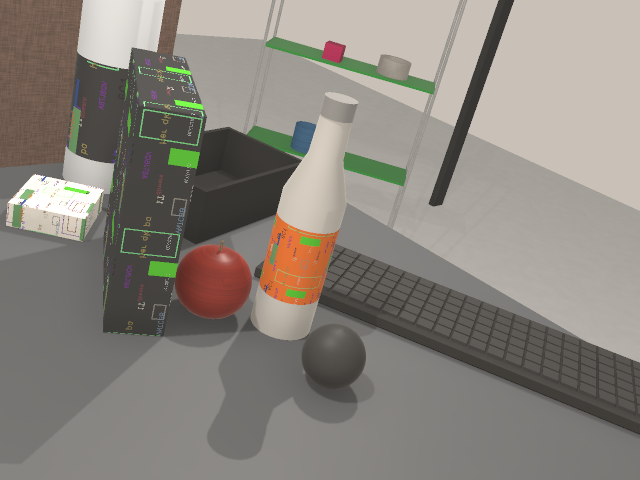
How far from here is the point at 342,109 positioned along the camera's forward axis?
621mm

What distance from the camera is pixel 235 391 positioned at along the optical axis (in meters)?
0.611

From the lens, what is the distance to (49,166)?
918 millimetres

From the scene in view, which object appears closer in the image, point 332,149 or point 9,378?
point 9,378

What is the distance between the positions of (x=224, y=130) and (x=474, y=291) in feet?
1.320

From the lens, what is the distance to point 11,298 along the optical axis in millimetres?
648

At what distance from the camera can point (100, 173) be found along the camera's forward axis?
87.4cm

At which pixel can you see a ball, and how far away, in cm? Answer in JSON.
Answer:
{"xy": [333, 356], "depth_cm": 61.5}

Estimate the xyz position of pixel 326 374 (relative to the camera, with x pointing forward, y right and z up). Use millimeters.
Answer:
(618, 5, -113)

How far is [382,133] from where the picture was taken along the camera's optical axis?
16.500 ft

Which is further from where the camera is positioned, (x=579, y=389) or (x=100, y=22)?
(x=100, y=22)

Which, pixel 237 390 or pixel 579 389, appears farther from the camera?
pixel 579 389

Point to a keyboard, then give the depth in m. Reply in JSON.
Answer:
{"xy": [484, 336], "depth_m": 0.771}

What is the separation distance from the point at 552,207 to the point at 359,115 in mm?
1565

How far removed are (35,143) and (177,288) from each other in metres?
0.632

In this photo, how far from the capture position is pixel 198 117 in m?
0.569

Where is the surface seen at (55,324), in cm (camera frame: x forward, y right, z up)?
(63.0, -22.6, -7.2)

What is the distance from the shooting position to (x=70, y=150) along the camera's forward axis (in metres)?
0.875

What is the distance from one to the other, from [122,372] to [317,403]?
0.536 feet
